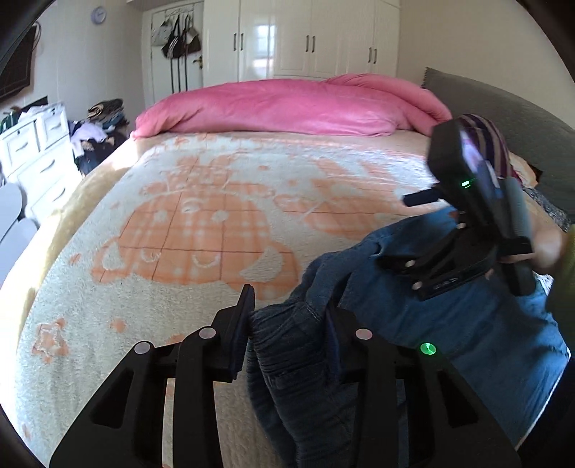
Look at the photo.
**Question:** Where along the depth axis is the spot at (x=288, y=230), counting from the camera?
**Answer:** 0.270 meters.

**Question:** quick q: the spot at (x=185, y=162) under 0.6 meters from the cam? Yes or no?
**Answer:** Yes.

**Question:** How far apart, point to point, are the spot at (x=234, y=200) and the spot at (x=280, y=158)?
**Answer:** 0.190 meters.

**Question:** Could you check if the spot at (x=280, y=158) is closer to the camera than 0.9 meters? Yes or no?
**Answer:** Yes.

**Question:** Range to the spot at (x=301, y=135)?
**Answer:** 0.633 meters.

